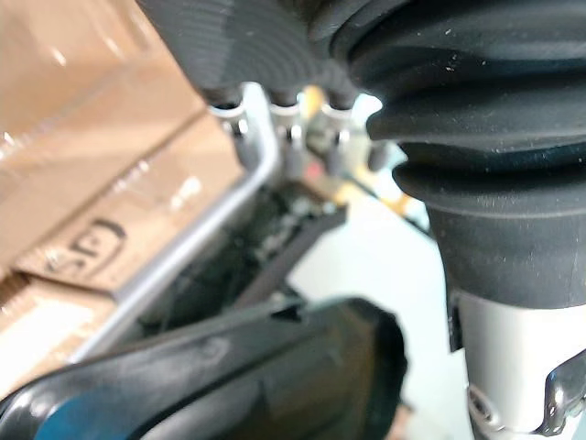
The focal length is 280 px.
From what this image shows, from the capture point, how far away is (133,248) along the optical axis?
381 mm

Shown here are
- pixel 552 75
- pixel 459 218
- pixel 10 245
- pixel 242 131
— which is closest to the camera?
pixel 552 75

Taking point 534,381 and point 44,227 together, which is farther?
point 44,227

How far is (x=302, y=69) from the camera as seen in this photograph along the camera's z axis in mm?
79

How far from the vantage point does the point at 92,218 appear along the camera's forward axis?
29.6 centimetres

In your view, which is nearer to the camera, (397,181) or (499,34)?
(499,34)

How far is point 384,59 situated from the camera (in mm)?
55

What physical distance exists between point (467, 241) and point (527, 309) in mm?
24

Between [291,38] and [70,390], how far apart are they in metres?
0.165

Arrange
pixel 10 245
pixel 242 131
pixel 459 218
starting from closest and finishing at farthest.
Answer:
pixel 459 218 → pixel 242 131 → pixel 10 245

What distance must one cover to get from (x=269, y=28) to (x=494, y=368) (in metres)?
0.116

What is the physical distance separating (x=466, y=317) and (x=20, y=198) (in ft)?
1.024

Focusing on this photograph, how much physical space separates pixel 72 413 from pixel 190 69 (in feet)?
0.494

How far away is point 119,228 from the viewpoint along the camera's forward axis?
336 mm

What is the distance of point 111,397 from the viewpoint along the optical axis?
0.132 metres

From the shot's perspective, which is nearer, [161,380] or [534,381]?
[534,381]

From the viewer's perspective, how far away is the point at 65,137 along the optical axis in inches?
8.49

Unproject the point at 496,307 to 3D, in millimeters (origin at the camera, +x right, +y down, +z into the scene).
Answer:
(54, 22, 77)

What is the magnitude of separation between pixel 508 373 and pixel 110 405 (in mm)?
166

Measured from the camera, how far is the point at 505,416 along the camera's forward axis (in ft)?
0.302

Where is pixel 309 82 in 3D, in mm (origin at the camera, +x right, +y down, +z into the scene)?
(3, -44, 84)

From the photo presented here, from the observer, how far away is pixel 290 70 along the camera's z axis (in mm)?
79

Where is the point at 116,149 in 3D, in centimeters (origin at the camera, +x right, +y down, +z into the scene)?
(-17.2, -7.3, 26.0)
